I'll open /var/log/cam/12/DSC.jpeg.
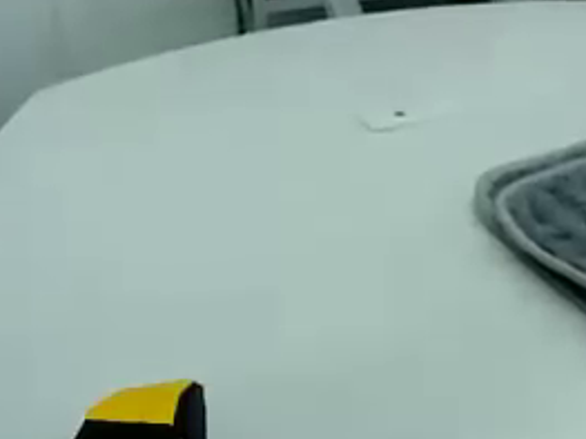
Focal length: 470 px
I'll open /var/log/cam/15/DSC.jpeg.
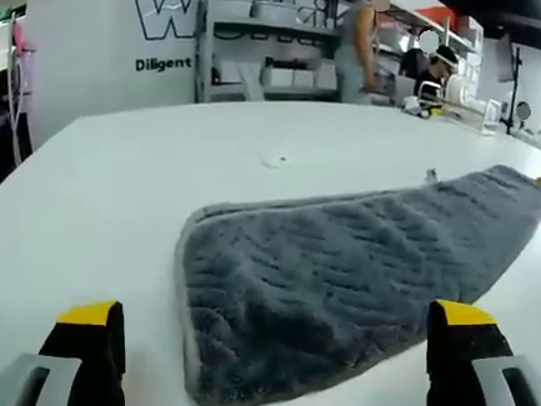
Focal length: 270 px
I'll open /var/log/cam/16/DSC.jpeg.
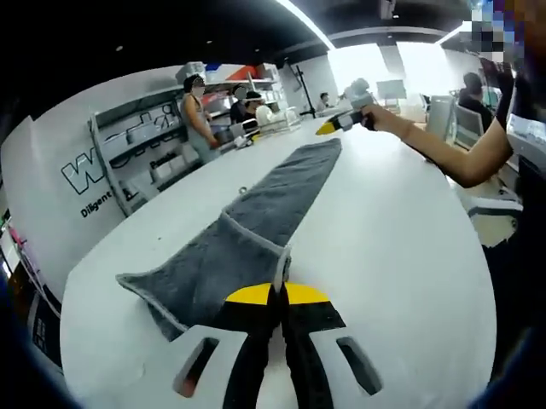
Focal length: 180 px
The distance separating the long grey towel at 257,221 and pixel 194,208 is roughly 26.3 cm.
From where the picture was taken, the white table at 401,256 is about 15.7 cm away.
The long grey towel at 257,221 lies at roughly 29.6 cm from the camera.
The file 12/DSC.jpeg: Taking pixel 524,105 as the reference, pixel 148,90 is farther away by 24.6 cm.
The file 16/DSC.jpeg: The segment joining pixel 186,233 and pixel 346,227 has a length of 31.8 cm.
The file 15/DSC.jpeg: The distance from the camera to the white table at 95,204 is 24.9 cm.
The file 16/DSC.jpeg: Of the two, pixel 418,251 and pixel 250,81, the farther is pixel 250,81.
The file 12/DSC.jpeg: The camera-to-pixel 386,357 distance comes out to 17.5 cm.
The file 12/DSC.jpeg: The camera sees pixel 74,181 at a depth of 38.5 cm.
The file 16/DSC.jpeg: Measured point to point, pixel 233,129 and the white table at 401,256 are 248.0 cm apart.
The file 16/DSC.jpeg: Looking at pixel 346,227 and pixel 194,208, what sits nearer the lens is pixel 346,227.
